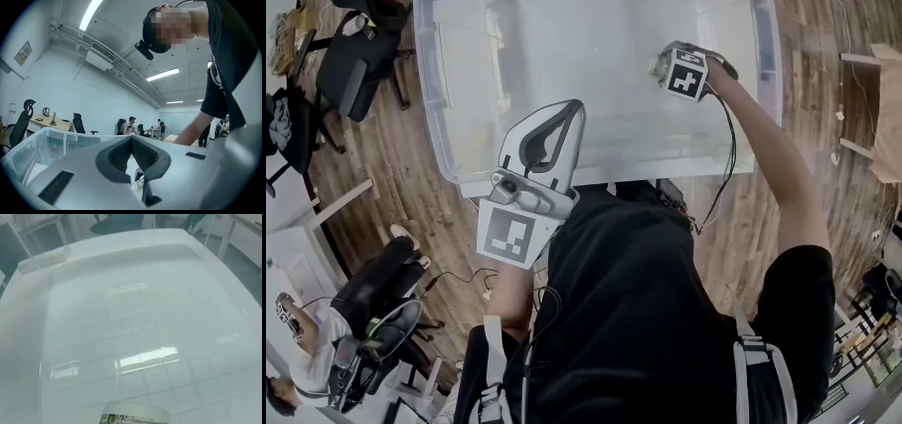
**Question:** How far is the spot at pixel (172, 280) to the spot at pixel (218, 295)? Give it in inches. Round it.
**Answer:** 6

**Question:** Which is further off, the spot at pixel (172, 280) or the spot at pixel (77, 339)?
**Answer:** spot at pixel (172, 280)

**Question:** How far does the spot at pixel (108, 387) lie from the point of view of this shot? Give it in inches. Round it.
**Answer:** 11

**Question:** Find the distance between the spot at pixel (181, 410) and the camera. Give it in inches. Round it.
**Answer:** 10

